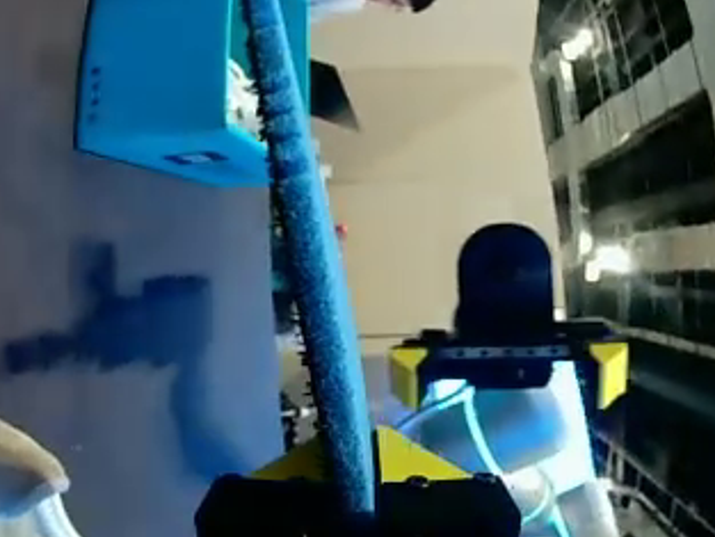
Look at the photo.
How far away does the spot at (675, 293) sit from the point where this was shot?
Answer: That's 4.305 meters.
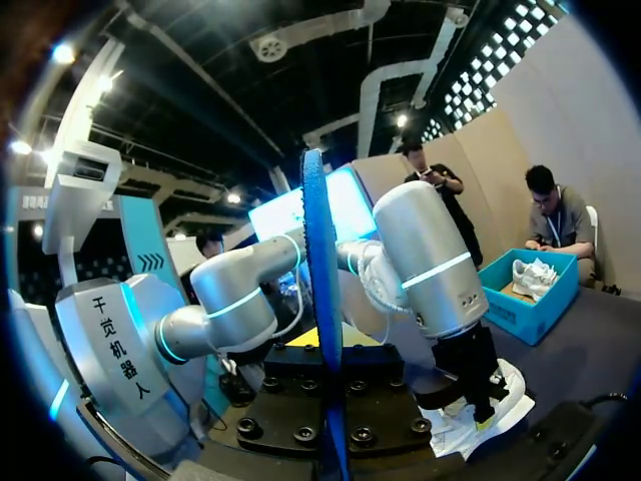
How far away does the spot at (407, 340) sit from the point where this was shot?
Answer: That's 0.771 meters.
